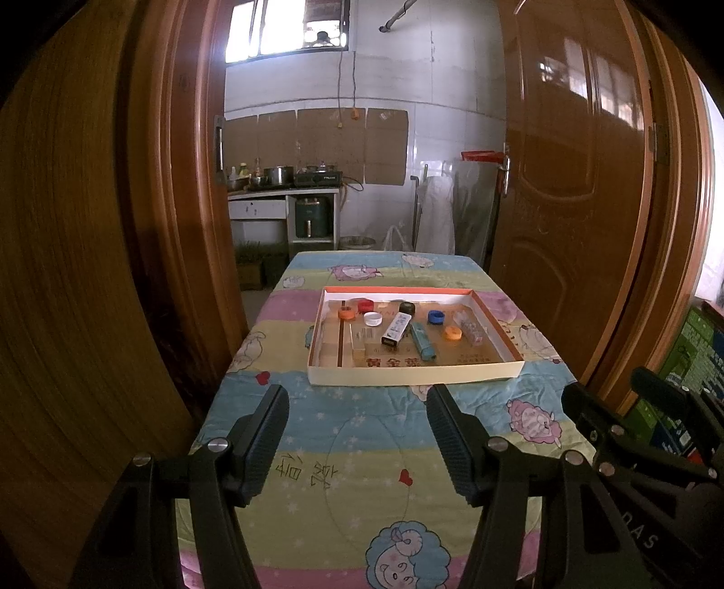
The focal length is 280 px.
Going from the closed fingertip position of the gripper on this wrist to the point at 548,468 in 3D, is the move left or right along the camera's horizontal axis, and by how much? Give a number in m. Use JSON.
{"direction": "right", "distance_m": 0.060}

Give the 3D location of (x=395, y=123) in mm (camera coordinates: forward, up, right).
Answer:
(1821, 1537, 295)

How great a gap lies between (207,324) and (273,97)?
230.7 cm

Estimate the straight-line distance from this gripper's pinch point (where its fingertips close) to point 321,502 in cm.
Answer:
16.3

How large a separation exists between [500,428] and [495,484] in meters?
0.272

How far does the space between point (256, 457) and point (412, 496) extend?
20.8 cm

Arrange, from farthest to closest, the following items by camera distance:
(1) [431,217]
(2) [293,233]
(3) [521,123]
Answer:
(2) [293,233]
(1) [431,217]
(3) [521,123]

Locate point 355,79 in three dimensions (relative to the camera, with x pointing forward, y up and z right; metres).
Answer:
(1.618, 1.883, -0.027)

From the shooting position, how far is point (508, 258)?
3.520ft

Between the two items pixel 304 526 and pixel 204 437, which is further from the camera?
pixel 204 437

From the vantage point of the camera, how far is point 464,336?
441 millimetres

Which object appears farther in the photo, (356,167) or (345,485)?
(356,167)

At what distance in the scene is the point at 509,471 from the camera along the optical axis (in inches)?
2.41

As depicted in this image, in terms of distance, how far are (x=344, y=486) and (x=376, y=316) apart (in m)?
0.291

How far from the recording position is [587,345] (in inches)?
21.83

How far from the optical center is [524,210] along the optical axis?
0.902 m

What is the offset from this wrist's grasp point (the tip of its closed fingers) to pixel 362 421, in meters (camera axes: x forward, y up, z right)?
(0.170, -0.084, 0.005)

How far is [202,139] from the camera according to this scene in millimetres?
241

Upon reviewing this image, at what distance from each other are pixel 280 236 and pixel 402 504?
6.838ft

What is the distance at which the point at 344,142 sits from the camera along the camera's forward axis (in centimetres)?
190.8

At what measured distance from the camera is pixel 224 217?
1.129 feet

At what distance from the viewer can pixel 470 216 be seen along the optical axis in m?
1.646

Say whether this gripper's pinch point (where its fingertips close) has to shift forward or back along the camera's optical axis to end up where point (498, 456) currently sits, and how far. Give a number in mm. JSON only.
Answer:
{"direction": "back", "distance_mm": 63}

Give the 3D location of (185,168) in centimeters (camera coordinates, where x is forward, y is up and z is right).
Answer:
(23.6, 16.7, -19.6)

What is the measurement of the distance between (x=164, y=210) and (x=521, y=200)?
116.1cm

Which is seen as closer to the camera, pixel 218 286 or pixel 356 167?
pixel 218 286

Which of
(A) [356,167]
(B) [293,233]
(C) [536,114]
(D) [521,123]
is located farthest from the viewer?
(A) [356,167]
